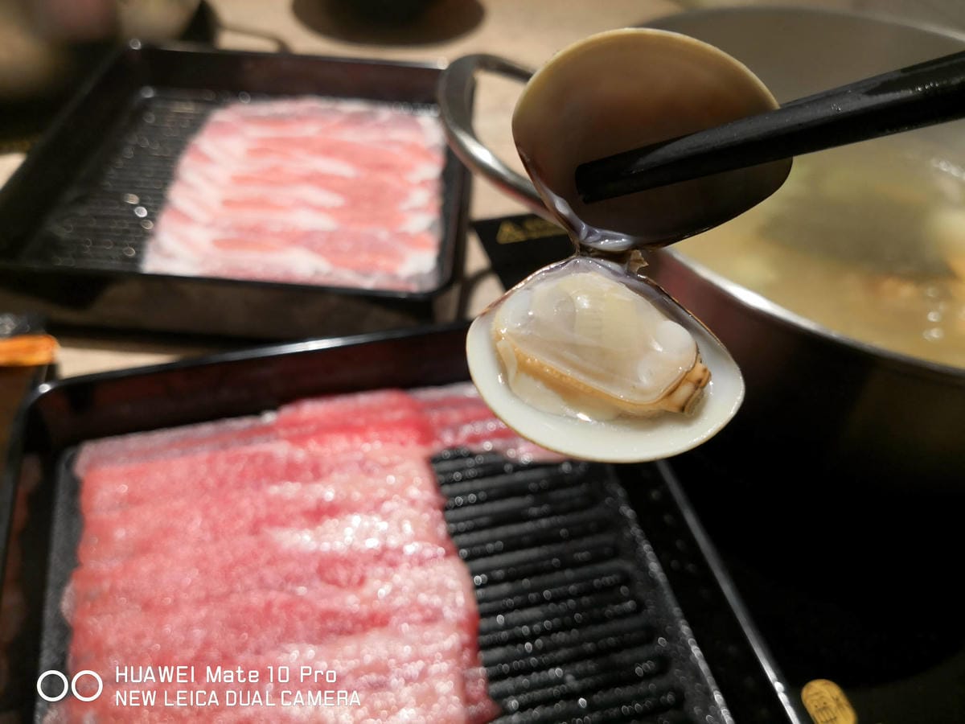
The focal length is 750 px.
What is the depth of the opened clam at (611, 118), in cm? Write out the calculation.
Opposite edges: (614, 29), (614, 463)
Actual span ≈ 7.4 cm
Span in pixels = 463 - 29 = 434 px
Distance from the camera = focal length × actual span / span in pixels = 750 × 7.4 / 434 = 12.8 cm
